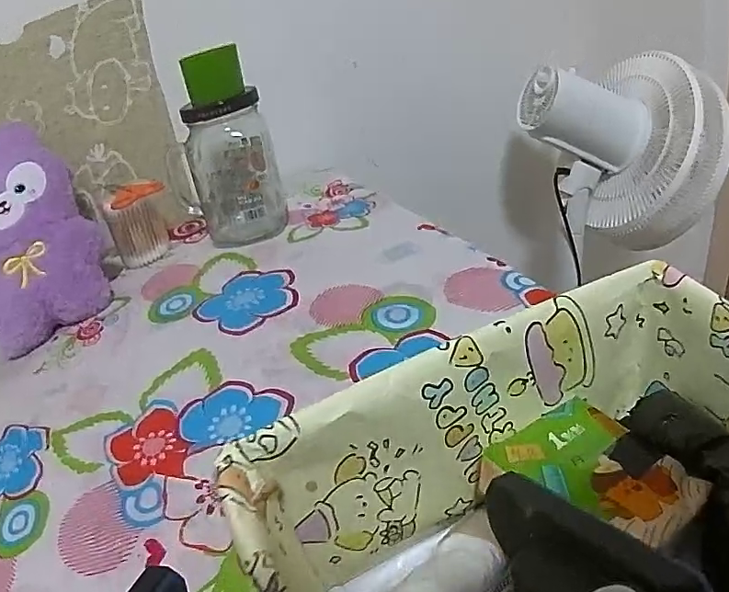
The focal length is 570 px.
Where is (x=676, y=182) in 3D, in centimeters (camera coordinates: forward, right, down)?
(59.8, 36.4, -15.3)

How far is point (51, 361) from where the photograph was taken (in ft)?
1.405

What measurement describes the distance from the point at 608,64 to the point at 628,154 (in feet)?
0.919

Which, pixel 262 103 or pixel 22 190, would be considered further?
pixel 262 103

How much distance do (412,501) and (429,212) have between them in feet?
2.095

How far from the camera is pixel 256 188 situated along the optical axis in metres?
0.510

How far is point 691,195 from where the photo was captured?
59.8 centimetres

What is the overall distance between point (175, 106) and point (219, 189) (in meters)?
0.158

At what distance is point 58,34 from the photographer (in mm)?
482

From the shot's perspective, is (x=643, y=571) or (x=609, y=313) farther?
(x=609, y=313)

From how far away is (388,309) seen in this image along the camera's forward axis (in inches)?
15.56

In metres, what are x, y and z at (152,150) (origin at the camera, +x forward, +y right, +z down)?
(0.586, -0.233, -0.170)

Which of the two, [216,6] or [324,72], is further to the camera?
[324,72]

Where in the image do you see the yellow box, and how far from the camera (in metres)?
(301, 508), 0.178 metres

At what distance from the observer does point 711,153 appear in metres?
0.576

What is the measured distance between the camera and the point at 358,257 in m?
0.469

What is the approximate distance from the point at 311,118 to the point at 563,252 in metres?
0.534

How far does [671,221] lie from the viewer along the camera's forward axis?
632 mm
